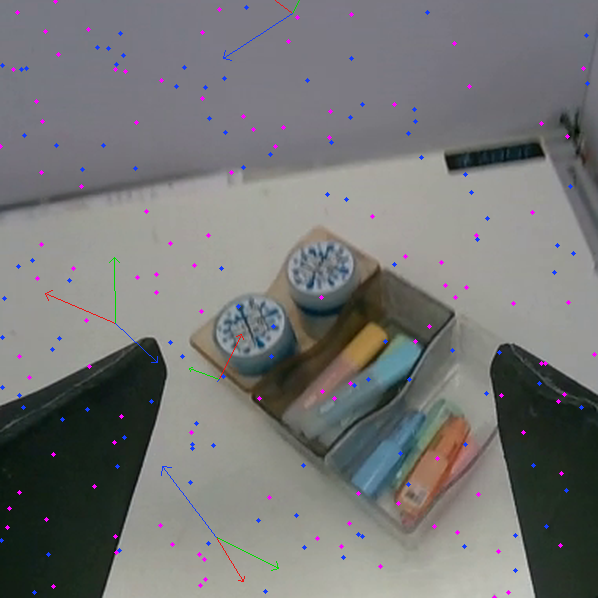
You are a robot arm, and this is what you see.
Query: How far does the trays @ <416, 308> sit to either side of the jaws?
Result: right: 2.4 in
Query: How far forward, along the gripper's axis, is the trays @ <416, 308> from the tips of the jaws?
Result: 9.5 in
